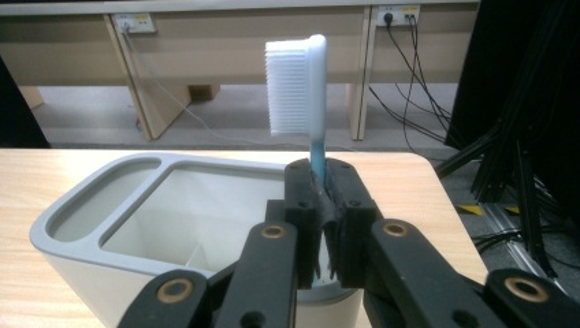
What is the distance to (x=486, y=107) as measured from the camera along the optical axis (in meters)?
1.102

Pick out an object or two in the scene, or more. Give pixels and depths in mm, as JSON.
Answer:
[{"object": "toothbrush", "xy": [301, 85], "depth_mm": 92}]

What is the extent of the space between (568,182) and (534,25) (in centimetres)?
51.7

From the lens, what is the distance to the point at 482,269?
9.22 inches

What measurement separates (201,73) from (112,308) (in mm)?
1487

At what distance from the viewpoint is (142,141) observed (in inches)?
67.12

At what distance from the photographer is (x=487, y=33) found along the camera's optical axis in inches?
37.36

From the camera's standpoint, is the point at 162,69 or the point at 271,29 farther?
the point at 162,69

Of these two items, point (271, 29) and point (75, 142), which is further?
point (75, 142)

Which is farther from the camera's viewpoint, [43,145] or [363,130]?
[363,130]

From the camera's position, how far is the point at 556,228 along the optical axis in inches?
41.54

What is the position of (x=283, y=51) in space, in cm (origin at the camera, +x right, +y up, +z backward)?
(-0.2, 3.4, -9.0)

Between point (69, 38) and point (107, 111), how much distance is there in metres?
0.733

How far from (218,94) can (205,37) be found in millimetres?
866

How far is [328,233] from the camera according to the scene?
81 millimetres

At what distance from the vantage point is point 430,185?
323 millimetres

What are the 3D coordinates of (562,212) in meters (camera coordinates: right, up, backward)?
(0.985, -0.176, -1.064)

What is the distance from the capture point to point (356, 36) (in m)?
1.329
